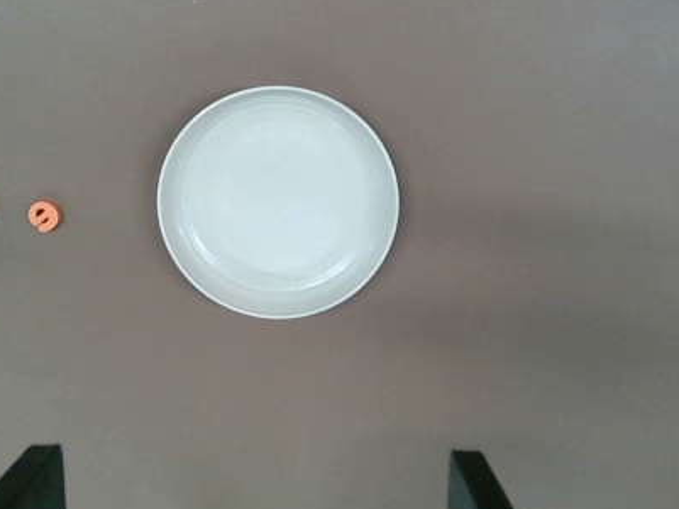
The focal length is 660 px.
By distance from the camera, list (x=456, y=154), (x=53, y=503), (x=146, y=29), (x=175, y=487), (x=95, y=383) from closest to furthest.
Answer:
(x=53, y=503)
(x=146, y=29)
(x=456, y=154)
(x=95, y=383)
(x=175, y=487)

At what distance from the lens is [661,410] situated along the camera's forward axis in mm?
643

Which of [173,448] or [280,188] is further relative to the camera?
[173,448]

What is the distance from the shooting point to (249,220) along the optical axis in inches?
22.06

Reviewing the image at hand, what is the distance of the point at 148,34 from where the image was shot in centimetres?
51.1

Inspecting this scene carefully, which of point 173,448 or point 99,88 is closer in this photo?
point 99,88

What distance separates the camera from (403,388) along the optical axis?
0.624 meters

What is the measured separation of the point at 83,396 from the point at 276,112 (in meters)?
0.327

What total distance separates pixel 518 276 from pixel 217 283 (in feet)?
0.876

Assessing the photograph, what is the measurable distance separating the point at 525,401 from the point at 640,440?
124 millimetres

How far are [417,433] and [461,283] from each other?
0.518 ft

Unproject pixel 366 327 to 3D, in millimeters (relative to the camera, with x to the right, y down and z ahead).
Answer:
(24, 66, 603)

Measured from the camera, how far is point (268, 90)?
0.514 metres

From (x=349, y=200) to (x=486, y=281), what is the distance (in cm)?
14.5

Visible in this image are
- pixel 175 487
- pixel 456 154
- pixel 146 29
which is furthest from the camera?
pixel 175 487

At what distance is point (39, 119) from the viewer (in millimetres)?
528

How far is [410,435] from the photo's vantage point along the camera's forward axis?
640 mm

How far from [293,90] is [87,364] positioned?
319 millimetres

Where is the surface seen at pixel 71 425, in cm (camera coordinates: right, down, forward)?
(-25.8, 16.5, 62.4)

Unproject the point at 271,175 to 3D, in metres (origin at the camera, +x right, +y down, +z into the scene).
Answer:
(-0.058, -0.067, 0.548)

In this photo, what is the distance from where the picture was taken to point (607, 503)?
67.5cm

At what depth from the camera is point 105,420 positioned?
24.53 inches

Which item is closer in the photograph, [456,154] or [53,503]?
[53,503]
